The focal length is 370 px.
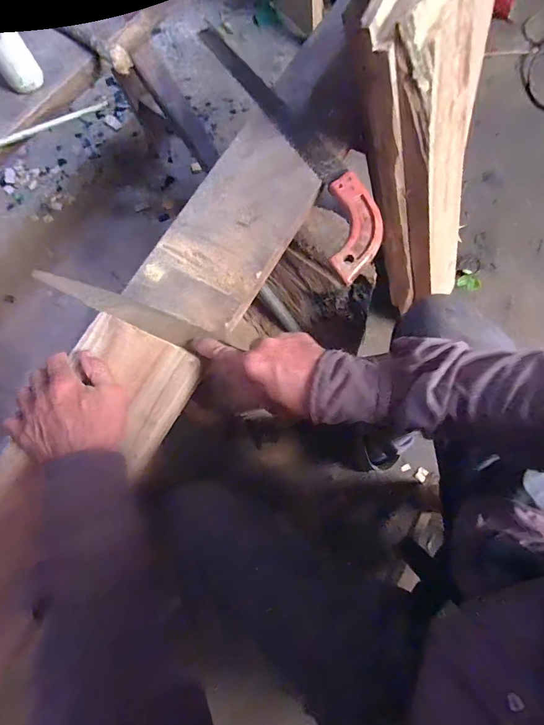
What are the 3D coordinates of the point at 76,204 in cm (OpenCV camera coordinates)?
(-58.0, -46.9, 111.0)

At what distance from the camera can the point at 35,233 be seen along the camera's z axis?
1067mm

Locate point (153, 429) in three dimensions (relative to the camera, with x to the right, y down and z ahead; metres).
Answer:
(-0.127, 0.072, 0.402)

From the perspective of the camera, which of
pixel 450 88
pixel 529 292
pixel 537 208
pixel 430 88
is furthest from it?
pixel 537 208

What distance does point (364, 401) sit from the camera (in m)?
0.33

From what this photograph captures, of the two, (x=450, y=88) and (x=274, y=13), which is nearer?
(x=450, y=88)

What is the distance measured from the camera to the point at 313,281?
2.006 feet

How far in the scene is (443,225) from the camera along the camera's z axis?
679 millimetres

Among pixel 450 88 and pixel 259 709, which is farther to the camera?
pixel 259 709

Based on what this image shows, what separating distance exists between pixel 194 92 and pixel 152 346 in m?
1.18

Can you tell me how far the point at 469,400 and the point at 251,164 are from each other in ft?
1.40

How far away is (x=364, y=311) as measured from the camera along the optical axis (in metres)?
0.61

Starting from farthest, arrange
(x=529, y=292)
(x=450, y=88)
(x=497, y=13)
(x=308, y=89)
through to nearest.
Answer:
1. (x=497, y=13)
2. (x=529, y=292)
3. (x=308, y=89)
4. (x=450, y=88)

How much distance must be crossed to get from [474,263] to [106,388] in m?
0.99

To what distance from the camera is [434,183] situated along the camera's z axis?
545mm

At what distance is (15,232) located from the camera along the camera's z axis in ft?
3.52

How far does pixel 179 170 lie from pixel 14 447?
0.97 m

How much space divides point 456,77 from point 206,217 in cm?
36.4

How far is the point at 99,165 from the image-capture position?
3.788 ft

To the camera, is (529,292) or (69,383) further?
(529,292)

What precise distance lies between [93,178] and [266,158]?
862 millimetres

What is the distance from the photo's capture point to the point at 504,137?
1221mm

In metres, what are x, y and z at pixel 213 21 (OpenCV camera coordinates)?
(-0.206, -1.203, 1.319)
